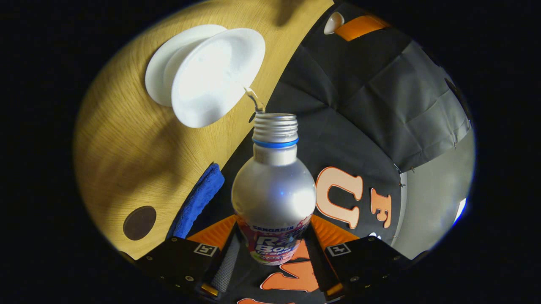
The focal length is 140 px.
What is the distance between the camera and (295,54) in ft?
1.786

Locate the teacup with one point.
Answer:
(215, 76)

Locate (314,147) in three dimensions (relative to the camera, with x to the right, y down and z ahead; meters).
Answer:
(0.201, -0.041, 0.612)

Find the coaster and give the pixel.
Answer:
(139, 222)

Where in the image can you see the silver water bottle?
(274, 190)

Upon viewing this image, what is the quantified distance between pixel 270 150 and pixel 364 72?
0.940 meters

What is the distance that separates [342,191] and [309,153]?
0.257m

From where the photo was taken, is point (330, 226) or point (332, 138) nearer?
point (330, 226)

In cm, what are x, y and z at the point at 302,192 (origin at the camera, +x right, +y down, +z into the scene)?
(1.9, 2.6, 7.9)

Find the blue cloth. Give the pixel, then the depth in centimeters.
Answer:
[199,202], 29.6 centimeters

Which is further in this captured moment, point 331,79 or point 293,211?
point 331,79

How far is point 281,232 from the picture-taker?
0.078 metres

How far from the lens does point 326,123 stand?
687mm

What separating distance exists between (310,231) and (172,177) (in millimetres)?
213

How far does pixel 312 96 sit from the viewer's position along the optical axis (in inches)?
27.15

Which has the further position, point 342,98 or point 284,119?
point 342,98

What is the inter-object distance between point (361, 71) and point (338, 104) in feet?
1.045

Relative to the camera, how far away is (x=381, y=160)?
0.754 metres

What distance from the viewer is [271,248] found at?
0.089 m

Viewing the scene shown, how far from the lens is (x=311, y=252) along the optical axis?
0.083 m

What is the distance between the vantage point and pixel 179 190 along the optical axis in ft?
0.706
